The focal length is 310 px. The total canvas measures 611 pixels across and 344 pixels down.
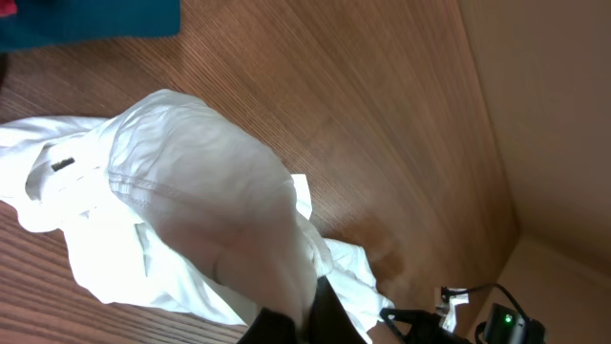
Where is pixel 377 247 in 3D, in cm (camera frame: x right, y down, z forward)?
(11.7, 12.3, 50.8)

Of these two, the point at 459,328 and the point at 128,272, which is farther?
the point at 459,328

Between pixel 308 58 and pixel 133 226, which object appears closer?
pixel 133 226

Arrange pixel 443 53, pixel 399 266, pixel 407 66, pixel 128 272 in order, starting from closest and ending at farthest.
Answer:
pixel 128 272
pixel 407 66
pixel 443 53
pixel 399 266

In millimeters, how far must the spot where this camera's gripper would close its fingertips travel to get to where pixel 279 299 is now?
25

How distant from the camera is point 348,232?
0.452 meters

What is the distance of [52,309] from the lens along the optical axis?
9.77 inches

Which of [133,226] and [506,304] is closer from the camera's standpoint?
[133,226]

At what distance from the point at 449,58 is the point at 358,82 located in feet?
0.658

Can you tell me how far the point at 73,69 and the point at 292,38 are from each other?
0.189m

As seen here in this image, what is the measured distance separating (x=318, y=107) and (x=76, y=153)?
232mm

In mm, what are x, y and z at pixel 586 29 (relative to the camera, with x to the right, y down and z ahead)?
(349, -179, 383)

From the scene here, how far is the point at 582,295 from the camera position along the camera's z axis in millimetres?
853

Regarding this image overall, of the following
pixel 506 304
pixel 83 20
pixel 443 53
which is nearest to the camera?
pixel 83 20

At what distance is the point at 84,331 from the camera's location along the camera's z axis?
0.268m

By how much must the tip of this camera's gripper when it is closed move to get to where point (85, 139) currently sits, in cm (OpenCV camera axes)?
(-15.7, -5.7, 12.5)

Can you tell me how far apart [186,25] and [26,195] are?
0.170 metres

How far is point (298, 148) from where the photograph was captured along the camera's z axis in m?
0.354

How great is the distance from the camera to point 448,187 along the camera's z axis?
1.966 ft

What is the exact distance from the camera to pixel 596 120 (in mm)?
481

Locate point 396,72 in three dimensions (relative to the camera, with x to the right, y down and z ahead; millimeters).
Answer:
(122, -137, 419)

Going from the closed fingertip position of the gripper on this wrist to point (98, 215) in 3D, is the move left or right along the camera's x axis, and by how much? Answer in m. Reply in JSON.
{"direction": "left", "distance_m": 0.160}

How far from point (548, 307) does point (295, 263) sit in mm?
1111

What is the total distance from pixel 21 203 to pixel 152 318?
0.160m

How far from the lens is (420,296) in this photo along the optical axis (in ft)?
2.165

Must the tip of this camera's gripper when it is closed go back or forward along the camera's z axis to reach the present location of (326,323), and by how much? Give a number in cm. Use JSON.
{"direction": "back", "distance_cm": 3.4}

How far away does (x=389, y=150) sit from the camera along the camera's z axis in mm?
456
